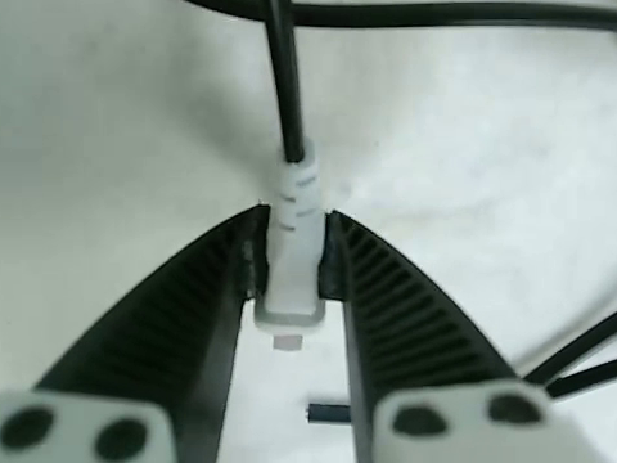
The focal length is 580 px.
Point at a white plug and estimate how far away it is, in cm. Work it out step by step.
Position in the image: (291, 308)
Edge pixels: (266, 245), (323, 245)
Size in the image = 323 - 266 = 57 px
Physical size ≈ 1.1 cm
Depth = focal length × physical size / size in the image = 580 × 1.1 / 57 = 11.2 cm
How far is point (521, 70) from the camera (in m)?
0.12
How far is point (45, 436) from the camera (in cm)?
6.9
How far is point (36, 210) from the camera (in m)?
0.14
